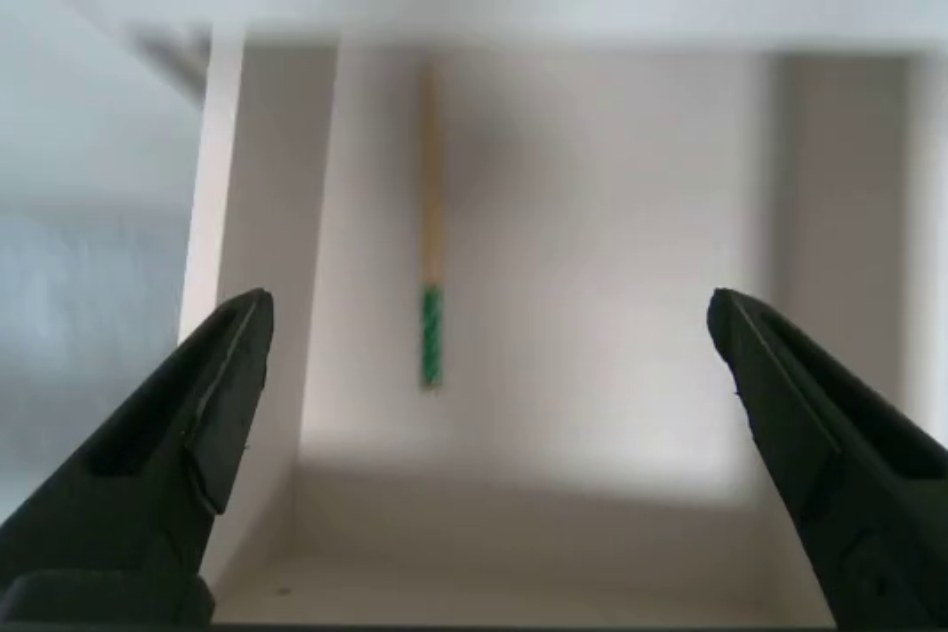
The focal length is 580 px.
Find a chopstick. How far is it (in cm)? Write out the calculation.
Pixel: (430, 231)
Edge pixels: (431, 62), (434, 387)
Apparent span = sqrt((434 - 431)^2 + (387 - 62)^2) = 325 px
True span: about 23.9 cm
Depth = focal length * true span / apparent span = 580 * 23.9 / 325 = 42.7 cm
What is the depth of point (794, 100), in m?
0.367
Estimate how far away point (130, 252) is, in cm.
84.0
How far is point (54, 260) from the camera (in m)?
0.856
